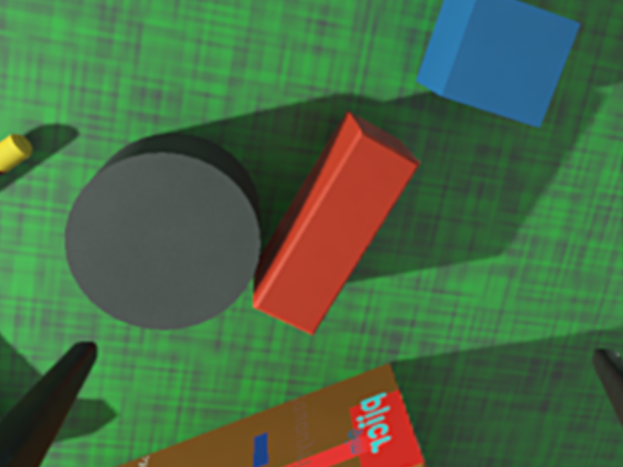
Operator: How far is the cap near (166, 232) from where the picture was taken?
Robot: Its depth is about 0.18 m.
Operator: What's the range from the camera to the cube near (496, 54)?
Robot: About 0.17 m from the camera.
Operator: Less than 0.1 m from the camera: is that where the point at (108, 51) is? Write 1 for yes and 0 for no.
Robot: 0
Operator: The block near (331, 223) is less than 0.08 m from camera, true? Write 1 for yes and 0 for no.
Robot: 0
Operator: Please tell me whether the point at (530, 65) or the point at (291, 439) is farther from the camera.
Robot: The point at (291, 439) sits farther back.
